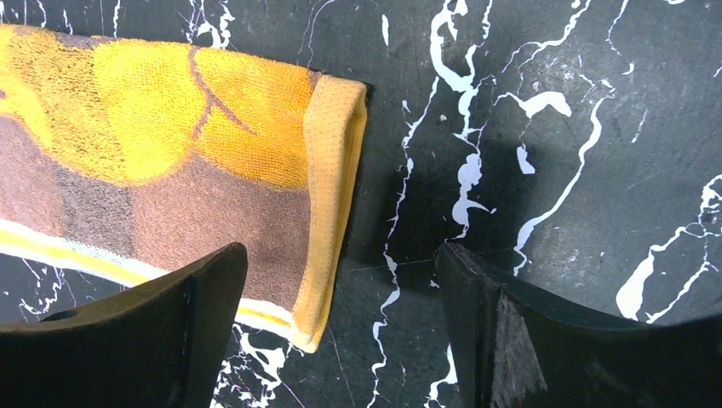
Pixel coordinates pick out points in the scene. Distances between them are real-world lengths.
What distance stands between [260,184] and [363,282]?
6.4 cm

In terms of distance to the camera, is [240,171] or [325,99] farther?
[240,171]

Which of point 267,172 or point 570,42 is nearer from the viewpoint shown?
point 570,42

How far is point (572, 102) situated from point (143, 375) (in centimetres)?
14.4

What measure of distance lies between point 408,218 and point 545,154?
0.185 feet

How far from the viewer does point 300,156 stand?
0.477 feet

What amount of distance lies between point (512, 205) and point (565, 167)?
0.87 inches

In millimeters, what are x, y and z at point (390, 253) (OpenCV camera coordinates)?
(13, 20, 160)

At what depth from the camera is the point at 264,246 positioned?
0.167 m

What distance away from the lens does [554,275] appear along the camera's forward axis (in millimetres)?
143

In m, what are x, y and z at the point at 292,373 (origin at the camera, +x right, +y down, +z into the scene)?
(-0.038, 0.090, 0.200)

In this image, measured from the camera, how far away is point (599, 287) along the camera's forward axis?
13.9 cm

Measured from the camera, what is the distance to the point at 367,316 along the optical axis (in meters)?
0.174

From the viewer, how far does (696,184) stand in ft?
0.395

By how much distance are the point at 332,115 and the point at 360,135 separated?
0.062 ft

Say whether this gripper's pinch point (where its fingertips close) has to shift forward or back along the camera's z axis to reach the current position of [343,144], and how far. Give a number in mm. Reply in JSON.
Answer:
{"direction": "back", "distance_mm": 18}

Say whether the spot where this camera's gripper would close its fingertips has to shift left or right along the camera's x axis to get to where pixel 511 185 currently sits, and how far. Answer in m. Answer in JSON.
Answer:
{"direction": "right", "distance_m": 0.064}

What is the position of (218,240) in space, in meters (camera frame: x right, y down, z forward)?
(-0.068, 0.015, 0.175)

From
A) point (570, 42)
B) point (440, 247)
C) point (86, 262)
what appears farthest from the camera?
point (86, 262)

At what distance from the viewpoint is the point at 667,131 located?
11.8 cm

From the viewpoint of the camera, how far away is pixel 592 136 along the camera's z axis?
0.125 metres

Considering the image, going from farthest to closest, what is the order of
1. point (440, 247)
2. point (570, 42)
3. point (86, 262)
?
point (86, 262)
point (440, 247)
point (570, 42)

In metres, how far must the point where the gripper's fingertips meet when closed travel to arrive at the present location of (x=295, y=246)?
0.024

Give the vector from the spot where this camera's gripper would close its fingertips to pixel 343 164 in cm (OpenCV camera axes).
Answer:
(0.1, -3.4, -1.0)

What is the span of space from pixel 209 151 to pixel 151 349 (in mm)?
98

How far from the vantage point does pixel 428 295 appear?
16.1 centimetres
